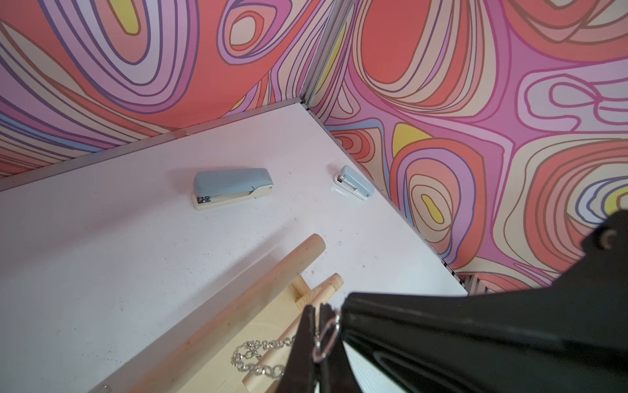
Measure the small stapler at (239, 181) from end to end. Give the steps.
Physical span ≈ 14.1 cm
Edges: (193, 192), (269, 175)
Apparent span = √((269 - 193)² + (192 - 175)²) = 78 px
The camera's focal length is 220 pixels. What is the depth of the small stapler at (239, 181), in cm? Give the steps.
Depth = focal length × physical span / apparent span = 220 × 14.1 / 78 = 39.8 cm
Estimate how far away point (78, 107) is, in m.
0.339
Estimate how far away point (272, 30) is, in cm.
48.9
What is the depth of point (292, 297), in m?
0.398
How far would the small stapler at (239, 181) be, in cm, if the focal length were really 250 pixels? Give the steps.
Depth = focal length × physical span / apparent span = 250 × 14.1 / 78 = 45.2 cm
